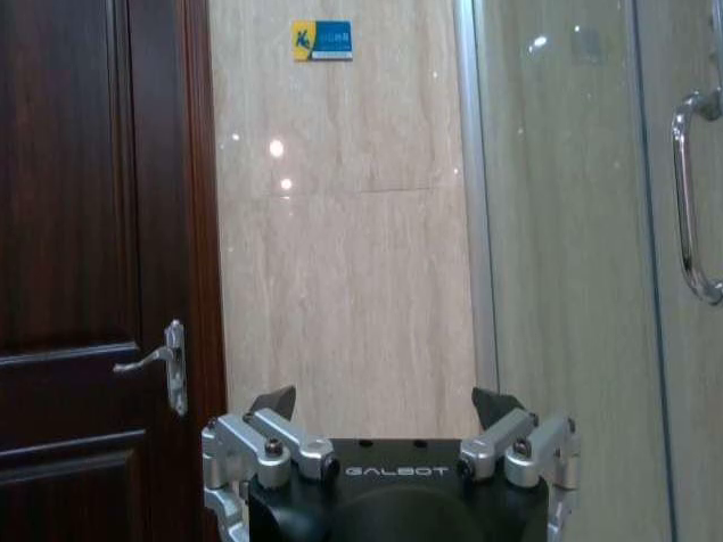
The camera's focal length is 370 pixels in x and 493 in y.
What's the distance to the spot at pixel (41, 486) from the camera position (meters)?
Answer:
0.720 m
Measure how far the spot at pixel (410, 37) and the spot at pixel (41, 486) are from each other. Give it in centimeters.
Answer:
99.4 cm
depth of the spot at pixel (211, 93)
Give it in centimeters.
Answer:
69.5 cm
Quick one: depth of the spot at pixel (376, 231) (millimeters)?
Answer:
740 mm
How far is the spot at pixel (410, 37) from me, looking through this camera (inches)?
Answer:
30.5 in
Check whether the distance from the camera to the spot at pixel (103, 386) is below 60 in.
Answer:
yes
